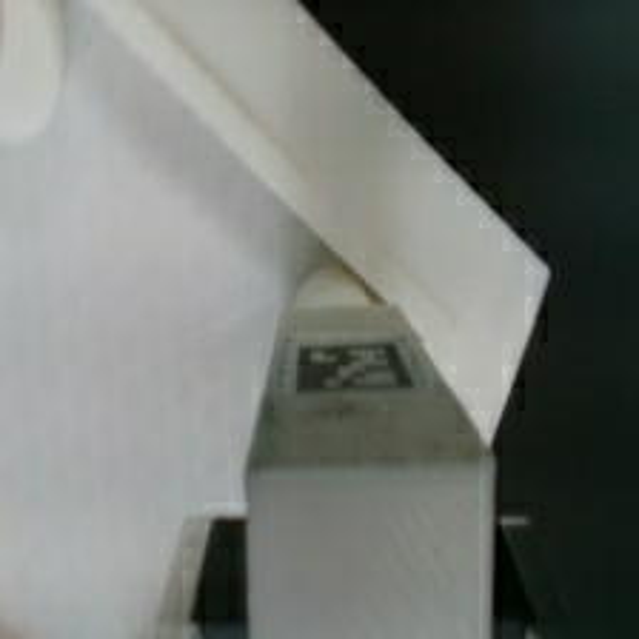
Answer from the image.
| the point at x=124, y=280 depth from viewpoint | 6.0 inches |
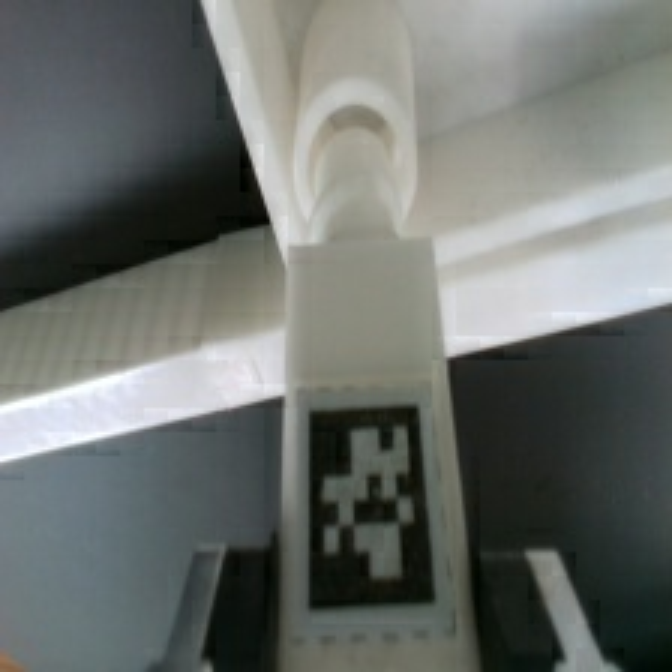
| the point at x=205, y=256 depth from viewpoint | 7.0 inches |
